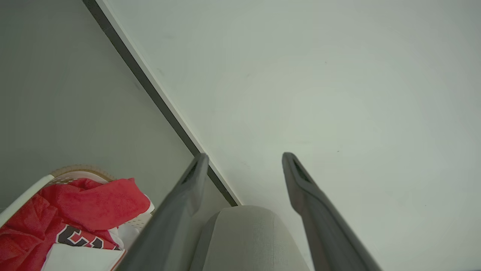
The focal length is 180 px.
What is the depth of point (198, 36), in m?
0.556
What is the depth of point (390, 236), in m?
1.039
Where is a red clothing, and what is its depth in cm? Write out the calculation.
Pixel: (69, 213)
Endpoints: (61, 184), (77, 245)
Size in the image = sqrt((77 - 61)^2 + (245 - 184)^2) = 63 px
Physical size ≈ 10.8 cm
Depth = focal length * physical size / size in the image = 180 * 10.8 / 63 = 30.9 cm
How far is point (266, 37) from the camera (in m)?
0.536
